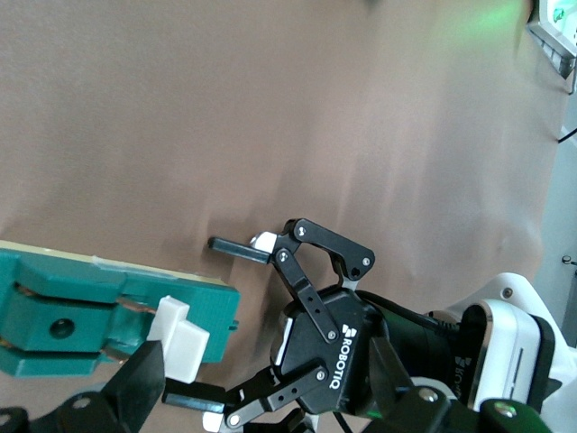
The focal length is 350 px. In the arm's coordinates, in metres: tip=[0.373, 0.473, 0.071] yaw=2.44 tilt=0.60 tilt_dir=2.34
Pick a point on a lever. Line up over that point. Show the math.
Lever: pixel (181, 339)
Going straight down, the gripper lands at: (226, 311)
Gap right in the picture ~ -0.037 m
Gap up in the picture ~ 0.009 m (as if seen from straight overhead; perspective puts the point's pixel below the landing spot)
Picture right, in the arm's axes = (cos(yaw), sin(yaw)) = (cos(2.44), sin(2.44)) = (-0.764, 0.645)
Picture up, in the arm's axes = (-sin(yaw), cos(yaw)) = (-0.645, -0.764)
Move = gap right * picture right + gap up * picture up = -0.037 * (-0.764, 0.645) + 0.009 * (-0.645, -0.764) = (0.022, -0.031) m
New position = tip + move = (0.373, 0.473) + (0.022, -0.031) = (0.395, 0.442) m
Distance to move = sqrt(0.022**2 + (-0.031)**2) = 0.038 m
Lined up to begin with (within 0.02 m)? 0.038 >= 0.02, so no
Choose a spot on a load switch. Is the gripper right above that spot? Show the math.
Load switch: pixel (90, 312)
Going straight down, the gripper lands at: (226, 311)
Gap right in the picture ~ -0.068 m
Gap up in the picture ~ 0.023 m
Picture right, in the arm's axes = (cos(yaw), sin(yaw)) = (cos(2.44), sin(2.44)) = (-0.764, 0.645)
Picture up, in the arm's axes = (-sin(yaw), cos(yaw)) = (-0.645, -0.764)
Move = gap right * picture right + gap up * picture up = -0.068 * (-0.764, 0.645) + 0.023 * (-0.645, -0.764) = (0.037, -0.061) m
New position = tip + move = (0.373, 0.473) + (0.037, -0.061) = (0.410, 0.412) m
Distance to move = sqrt(0.037**2 + (-0.061)**2) = 0.071 m
Lined up (within 0.02 m)? 0.071 >= 0.02, so no
